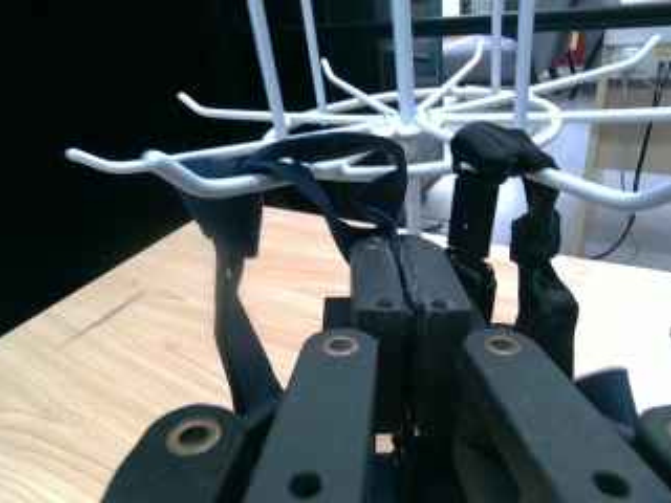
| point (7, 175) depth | 94.6 centimetres |
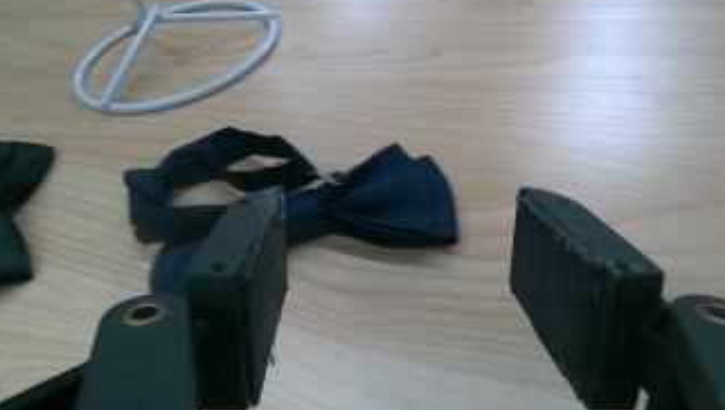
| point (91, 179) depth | 24.5 centimetres |
